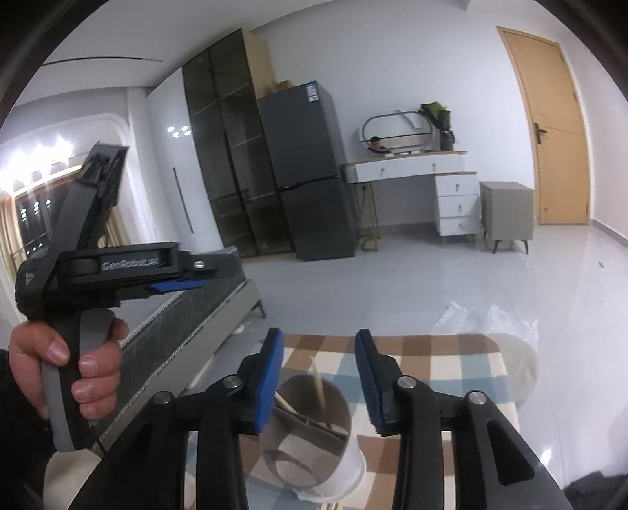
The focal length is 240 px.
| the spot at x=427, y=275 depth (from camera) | 140.6 cm |
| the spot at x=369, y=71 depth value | 154.8 cm |
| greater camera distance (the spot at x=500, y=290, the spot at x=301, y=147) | the spot at x=301, y=147 |
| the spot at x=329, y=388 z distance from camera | 23.2 cm |
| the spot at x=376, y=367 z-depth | 8.9 cm |
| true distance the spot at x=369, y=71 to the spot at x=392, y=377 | 235.6 cm |
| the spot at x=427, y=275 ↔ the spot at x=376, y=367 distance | 146.7 cm |
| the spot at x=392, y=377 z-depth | 8.2 cm |
